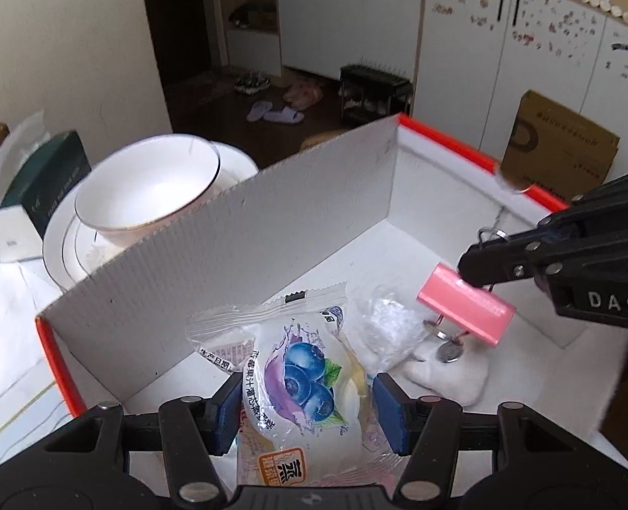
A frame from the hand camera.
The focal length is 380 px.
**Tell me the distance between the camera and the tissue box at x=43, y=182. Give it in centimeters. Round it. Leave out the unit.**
31

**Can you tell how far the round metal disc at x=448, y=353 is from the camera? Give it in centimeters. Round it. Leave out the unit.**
22

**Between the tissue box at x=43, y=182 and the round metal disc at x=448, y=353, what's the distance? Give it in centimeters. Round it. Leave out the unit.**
40

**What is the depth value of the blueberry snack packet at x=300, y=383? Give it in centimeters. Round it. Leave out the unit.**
13

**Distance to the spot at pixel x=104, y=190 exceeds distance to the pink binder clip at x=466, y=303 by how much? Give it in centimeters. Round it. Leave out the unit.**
9

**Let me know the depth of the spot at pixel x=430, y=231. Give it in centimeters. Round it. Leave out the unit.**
31

